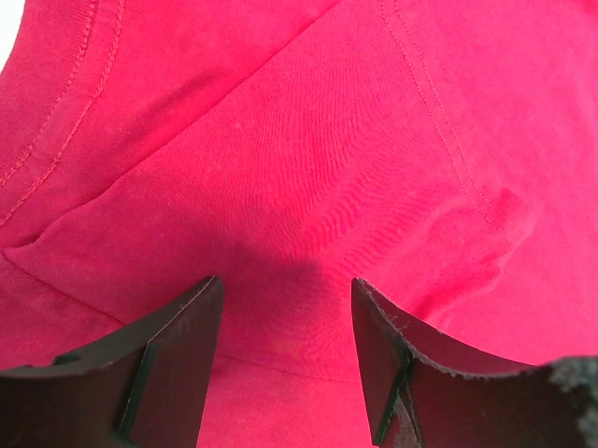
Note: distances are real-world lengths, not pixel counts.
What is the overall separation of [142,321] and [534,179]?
0.215m

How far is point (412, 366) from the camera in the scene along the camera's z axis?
0.234 feet

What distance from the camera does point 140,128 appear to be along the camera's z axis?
130mm

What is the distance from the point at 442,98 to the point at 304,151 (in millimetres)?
81

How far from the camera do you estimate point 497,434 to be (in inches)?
1.85

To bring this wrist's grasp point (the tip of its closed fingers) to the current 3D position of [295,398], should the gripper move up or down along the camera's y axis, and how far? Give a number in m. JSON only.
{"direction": "down", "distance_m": 0.055}

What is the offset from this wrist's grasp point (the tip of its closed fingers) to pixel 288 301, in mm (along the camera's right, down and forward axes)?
(1, 8, 12)

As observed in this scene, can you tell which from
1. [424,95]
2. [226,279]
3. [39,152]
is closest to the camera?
[39,152]

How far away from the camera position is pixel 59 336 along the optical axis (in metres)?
0.129

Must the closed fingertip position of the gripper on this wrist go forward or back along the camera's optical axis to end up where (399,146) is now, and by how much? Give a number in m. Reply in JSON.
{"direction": "forward", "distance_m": 0.019}

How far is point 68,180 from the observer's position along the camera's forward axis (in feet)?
0.409

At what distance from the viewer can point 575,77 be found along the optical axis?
211 millimetres

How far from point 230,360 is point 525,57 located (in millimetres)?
217

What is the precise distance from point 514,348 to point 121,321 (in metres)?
0.213

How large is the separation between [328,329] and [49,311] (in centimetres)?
11.0

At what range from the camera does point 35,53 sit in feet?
0.375

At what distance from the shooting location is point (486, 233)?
7.47 inches

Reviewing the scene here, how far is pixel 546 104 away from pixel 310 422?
214 mm

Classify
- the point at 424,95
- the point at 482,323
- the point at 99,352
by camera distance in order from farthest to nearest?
the point at 482,323 > the point at 424,95 > the point at 99,352

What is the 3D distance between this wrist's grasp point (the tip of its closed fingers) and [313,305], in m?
0.022

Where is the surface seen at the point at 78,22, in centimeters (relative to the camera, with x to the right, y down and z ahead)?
(-7.4, -6.7, 11.8)

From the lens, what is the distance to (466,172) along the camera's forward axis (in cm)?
18.5

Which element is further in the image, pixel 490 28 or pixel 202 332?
pixel 490 28

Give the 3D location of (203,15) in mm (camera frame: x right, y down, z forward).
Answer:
(-38, -78, 133)

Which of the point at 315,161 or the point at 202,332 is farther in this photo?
the point at 315,161

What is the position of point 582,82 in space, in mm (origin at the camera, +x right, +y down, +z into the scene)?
(164, -86, 213)

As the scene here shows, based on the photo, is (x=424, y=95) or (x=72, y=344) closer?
(x=72, y=344)
